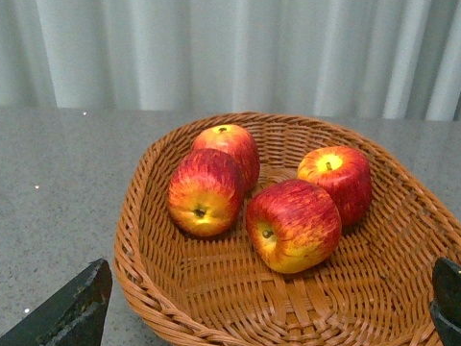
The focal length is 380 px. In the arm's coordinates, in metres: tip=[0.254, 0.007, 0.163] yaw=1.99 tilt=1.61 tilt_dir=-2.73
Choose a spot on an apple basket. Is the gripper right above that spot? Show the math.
Apple basket: at (213, 333)
Spot straight below the gripper: below the picture
Error right in the picture ≈ -0.015 m
Error up in the picture ≈ 0.049 m
Picture right, in the arm's axes = (cos(yaw), sin(yaw)) = (cos(1.99), sin(1.99)) = (-0.407, 0.913)
Picture up, in the arm's axes = (-sin(yaw), cos(yaw)) = (-0.913, -0.407)
Move = error right * picture right + error up * picture up = -0.015 * (-0.407, 0.913) + 0.049 * (-0.913, -0.407) = (-0.039, -0.034) m
Goal = tip + move = (0.254, 0.007) + (-0.039, -0.034) = (0.215, -0.027) m
Distance to move = sqrt((-0.039)^2 + (-0.034)^2) = 0.052 m
Lined up (within 0.02 m)? 0.052 >= 0.02, so no
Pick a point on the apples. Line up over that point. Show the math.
Apples: at (294, 225)
Spot straight below the gripper: below the picture
Error right in the picture ≈ 0.038 m
Error up in the picture ≈ 0.141 m
Picture right, in the arm's axes = (cos(yaw), sin(yaw)) = (cos(1.99), sin(1.99)) = (-0.407, 0.913)
Picture up, in the arm's axes = (-sin(yaw), cos(yaw)) = (-0.913, -0.407)
Move = error right * picture right + error up * picture up = 0.038 * (-0.407, 0.913) + 0.141 * (-0.913, -0.407) = (-0.144, -0.023) m
Goal = tip + move = (0.254, 0.007) + (-0.144, -0.023) = (0.110, -0.016) m
Distance to move = sqrt((-0.144)^2 + (-0.023)^2) = 0.146 m
Lined up before the move (within 0.02 m)? 0.146 >= 0.02, so no
